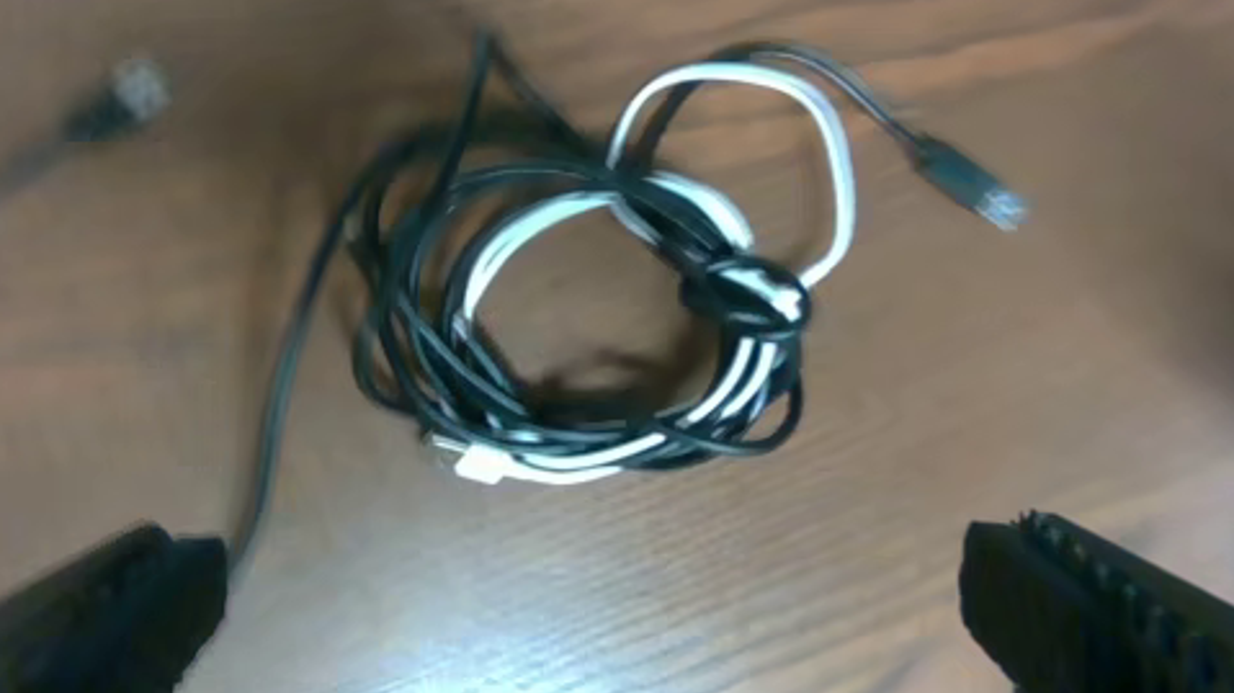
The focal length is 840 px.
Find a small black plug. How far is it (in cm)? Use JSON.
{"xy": [959, 176], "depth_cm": 32.9}
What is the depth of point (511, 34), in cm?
29.8
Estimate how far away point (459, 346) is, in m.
0.264
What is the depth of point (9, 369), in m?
0.244
